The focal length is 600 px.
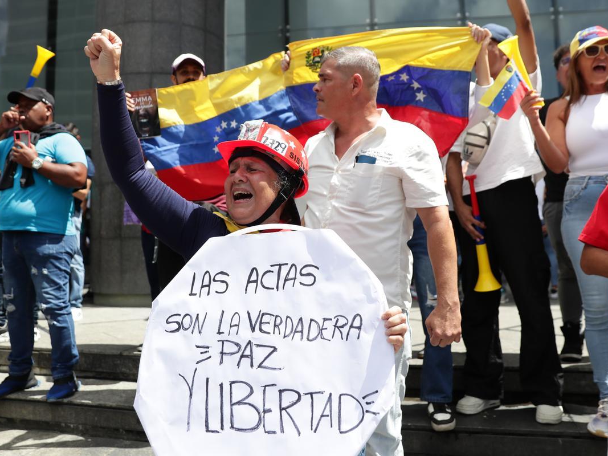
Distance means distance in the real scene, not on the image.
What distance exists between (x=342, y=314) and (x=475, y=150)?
2032 millimetres

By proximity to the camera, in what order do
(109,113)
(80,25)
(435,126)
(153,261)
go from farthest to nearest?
(80,25) > (153,261) > (435,126) > (109,113)

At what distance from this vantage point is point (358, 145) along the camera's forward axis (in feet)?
7.36

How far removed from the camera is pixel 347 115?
2.39 metres

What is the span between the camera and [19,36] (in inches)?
400

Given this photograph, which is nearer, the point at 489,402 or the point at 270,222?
the point at 270,222

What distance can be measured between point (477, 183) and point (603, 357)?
110cm

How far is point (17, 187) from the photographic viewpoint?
12.7 ft

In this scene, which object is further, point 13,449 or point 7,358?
point 7,358

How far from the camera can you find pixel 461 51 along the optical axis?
3.22 meters

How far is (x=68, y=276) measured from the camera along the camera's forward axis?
12.8 ft

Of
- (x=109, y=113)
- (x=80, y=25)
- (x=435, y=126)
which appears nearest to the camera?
(x=109, y=113)

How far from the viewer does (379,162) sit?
217cm

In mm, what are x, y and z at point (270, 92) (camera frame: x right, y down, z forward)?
(-212, -870, 3861)

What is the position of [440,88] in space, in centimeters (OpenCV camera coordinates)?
(74, -76, 326)

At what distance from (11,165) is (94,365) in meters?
1.51

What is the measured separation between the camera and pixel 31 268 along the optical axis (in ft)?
12.4

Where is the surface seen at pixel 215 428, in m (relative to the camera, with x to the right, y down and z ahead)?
(-0.22, 0.49, 1.48)

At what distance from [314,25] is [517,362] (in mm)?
7840

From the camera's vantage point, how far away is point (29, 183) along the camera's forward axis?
3.84 m

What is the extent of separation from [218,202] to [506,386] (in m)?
2.06

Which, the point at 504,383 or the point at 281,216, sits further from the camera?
the point at 504,383

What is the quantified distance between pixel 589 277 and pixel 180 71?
119 inches
